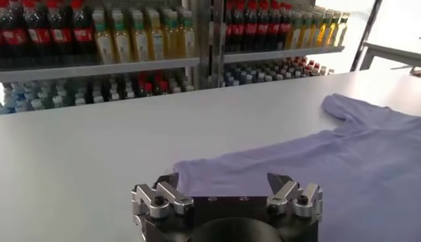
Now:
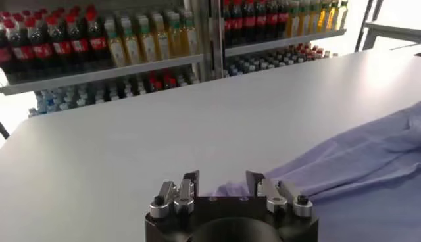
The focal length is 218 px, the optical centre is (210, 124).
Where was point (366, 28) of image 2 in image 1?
[365, 47]
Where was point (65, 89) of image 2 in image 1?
[40, 83]
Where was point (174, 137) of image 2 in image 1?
[172, 158]
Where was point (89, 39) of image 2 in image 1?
[72, 29]
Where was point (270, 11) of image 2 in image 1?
[272, 20]
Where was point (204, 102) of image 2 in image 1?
[208, 114]
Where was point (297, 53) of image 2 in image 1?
[294, 66]
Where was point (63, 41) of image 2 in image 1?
[41, 29]
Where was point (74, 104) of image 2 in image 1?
[50, 101]
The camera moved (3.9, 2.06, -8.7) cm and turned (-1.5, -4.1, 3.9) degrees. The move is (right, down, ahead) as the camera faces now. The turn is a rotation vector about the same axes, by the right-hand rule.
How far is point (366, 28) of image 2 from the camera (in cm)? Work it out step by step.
Match in image 1: (365, 47)
Lens distortion: small
Corrected for the turn = (365, 47) rotated by (1.5, 4.1, -3.9) degrees = (385, 24)
Parallax in x = 385 - 366 = 19 px
Pixels from centre = 385 - 210 = 175 px
Depth = (focal length * move right - pixels from centre * move ahead) / parallax = (218 * 3.9 - 175 * (-8.7)) / 19 = (850.2 - (-1522.5)) / 19 = 2372.7 / 19 = 124.9 cm
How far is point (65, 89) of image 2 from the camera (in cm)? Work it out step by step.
Match in image 1: (40, 83)
Lens distortion: small
Corrected for the turn = (40, 83) rotated by (1.5, 4.1, -3.9) degrees = (61, 90)
Parallax in x = 61 - 65 = -4 px, too small to triangulate
Estimated depth: about 114.1 cm
